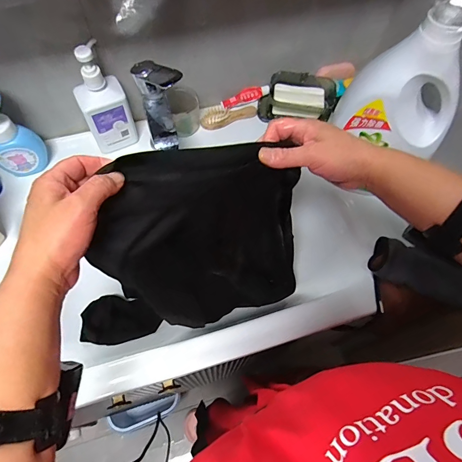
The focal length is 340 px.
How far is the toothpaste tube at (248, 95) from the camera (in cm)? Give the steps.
Edge pixels: (221, 104), (270, 88)
Real size ≈ 10.9 cm
Size in the image = √((270 − 221)² + (104 − 88)²) = 52 px
Depth = focal length × real size ÷ size in the image = 340 × 10.9 ÷ 52 = 71.3 cm
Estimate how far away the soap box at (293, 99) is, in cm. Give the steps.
Edge pixels: (258, 100), (339, 98)
Real size ≈ 16.8 cm
Size in the image = √((339 − 258)² + (100 − 98)²) = 81 px
Depth = focal length × real size ÷ size in the image = 340 × 16.8 ÷ 81 = 70.5 cm
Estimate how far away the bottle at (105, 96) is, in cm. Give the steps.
Edge pixels: (76, 47), (125, 147)
Real size ≈ 19.6 cm
Size in the image = √((125 − 76)² + (147 − 47)²) = 111 px
Depth = focal length × real size ÷ size in the image = 340 × 19.6 ÷ 111 = 60.0 cm
